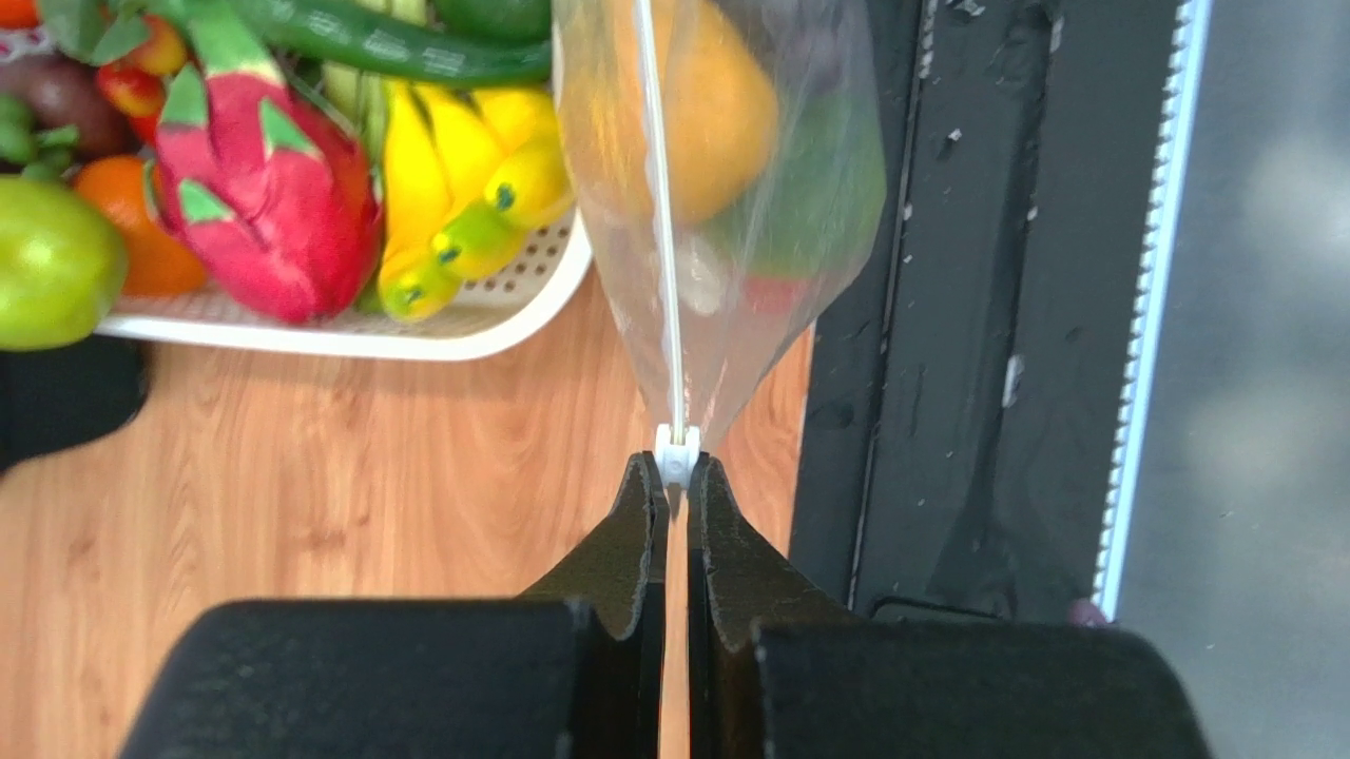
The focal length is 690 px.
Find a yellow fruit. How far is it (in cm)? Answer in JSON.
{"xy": [527, 191], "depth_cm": 25.2}
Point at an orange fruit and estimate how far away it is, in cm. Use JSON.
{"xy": [166, 272], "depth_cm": 37.4}
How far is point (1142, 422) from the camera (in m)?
0.340
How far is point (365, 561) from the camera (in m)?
0.419
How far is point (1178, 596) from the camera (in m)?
0.341
